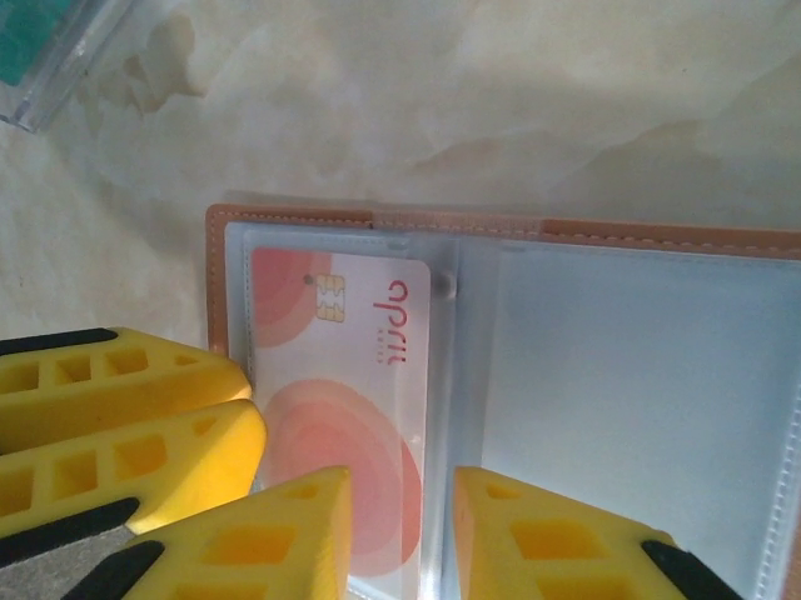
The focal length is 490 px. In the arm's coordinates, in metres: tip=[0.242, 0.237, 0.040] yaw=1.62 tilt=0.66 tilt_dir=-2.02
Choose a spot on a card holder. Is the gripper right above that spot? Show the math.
Card holder: pixel (613, 371)
Going straight down, the gripper lands at: (456, 450)
Offset right in the picture ≈ 0.031 m
Offset up in the picture ≈ 0.022 m
Picture right, in the arm's axes = (cos(yaw), sin(yaw)) = (cos(1.62), sin(1.62)) = (-0.049, 0.999)
Picture up, in the arm's axes = (-sin(yaw), cos(yaw)) = (-0.999, -0.049)
Move = offset right × picture right + offset up × picture up = 0.031 × (-0.049, 0.999) + 0.022 × (-0.999, -0.049) = (-0.023, 0.030) m
Goal = tip + move = (0.242, 0.237) + (-0.023, 0.030) = (0.219, 0.267) m
Distance to move = √((-0.023)² + 0.030²) = 0.038 m
Lined up (within 0.02 m)? 0.038 ≥ 0.02, so no
